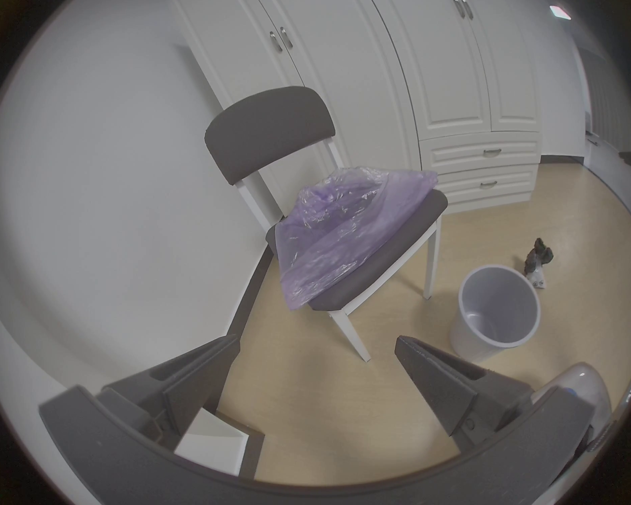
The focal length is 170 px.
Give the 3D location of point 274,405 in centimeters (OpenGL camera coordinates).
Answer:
(-15.3, -57.3, -50.8)

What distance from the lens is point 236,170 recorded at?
1.374ft

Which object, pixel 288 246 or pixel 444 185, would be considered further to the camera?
pixel 444 185

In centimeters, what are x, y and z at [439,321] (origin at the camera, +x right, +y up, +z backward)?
(44.0, -24.5, -51.4)

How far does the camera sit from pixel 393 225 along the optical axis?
268 millimetres

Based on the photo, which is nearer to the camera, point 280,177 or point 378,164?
point 378,164

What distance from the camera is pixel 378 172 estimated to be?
39.6 centimetres

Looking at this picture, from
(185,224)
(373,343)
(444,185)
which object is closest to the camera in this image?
(373,343)

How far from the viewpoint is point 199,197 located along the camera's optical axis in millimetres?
727

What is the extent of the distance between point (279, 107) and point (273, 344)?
2.899 feet

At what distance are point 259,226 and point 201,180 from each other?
47.2 centimetres

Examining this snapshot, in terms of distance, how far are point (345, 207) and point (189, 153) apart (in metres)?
0.85

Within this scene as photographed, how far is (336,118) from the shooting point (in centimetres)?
63.1

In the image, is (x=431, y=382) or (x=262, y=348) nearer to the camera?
(x=431, y=382)

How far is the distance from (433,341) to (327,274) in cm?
51.7

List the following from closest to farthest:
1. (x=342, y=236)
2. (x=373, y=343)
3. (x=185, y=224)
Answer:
(x=342, y=236) → (x=373, y=343) → (x=185, y=224)

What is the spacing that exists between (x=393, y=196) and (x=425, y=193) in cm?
8.0

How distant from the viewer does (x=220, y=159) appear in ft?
1.28

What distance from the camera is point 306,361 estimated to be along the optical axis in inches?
23.87

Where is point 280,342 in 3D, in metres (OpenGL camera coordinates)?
(-0.153, -0.396, -0.708)

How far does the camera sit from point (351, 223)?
0.27m

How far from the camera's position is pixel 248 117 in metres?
0.38

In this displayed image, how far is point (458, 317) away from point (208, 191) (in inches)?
43.82
